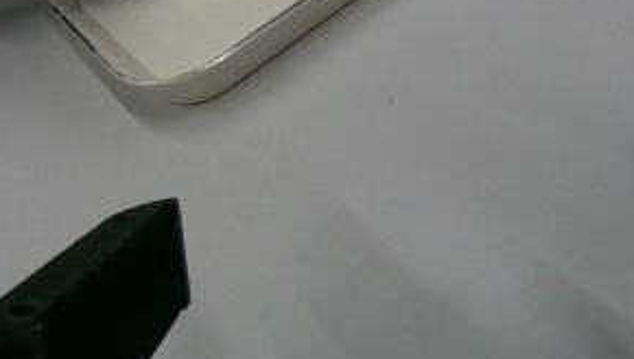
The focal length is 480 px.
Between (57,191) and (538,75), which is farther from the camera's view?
(57,191)

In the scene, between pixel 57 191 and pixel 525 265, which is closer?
pixel 525 265

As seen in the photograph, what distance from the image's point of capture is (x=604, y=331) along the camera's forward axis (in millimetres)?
105

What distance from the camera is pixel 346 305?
12.7 centimetres

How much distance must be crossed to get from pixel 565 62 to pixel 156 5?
0.185m

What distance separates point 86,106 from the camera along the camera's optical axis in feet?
0.678

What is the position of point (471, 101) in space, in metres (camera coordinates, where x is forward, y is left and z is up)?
(0.156, -0.052, 0.026)

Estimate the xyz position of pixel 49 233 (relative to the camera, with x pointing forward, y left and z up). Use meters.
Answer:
(0.170, 0.089, -0.018)

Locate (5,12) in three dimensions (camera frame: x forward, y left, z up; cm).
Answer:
(27.4, 16.6, 9.0)

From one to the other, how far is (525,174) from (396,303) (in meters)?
0.054

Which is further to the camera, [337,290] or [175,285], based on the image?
[337,290]

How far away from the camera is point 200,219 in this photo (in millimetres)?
157

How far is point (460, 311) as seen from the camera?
117 millimetres

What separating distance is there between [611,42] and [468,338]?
0.116 m

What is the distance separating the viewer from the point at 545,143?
13.9cm

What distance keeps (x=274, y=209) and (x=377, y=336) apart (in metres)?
0.052

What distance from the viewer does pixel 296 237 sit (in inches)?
5.63

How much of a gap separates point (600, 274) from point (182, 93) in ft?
0.485

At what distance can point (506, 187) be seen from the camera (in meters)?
0.134

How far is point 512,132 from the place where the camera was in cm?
14.4

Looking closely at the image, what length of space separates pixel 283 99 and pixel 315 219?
0.182 feet

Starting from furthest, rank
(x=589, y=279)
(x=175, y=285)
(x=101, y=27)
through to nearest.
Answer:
1. (x=101, y=27)
2. (x=589, y=279)
3. (x=175, y=285)

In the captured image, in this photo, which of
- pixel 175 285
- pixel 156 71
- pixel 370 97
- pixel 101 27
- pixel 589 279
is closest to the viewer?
pixel 175 285
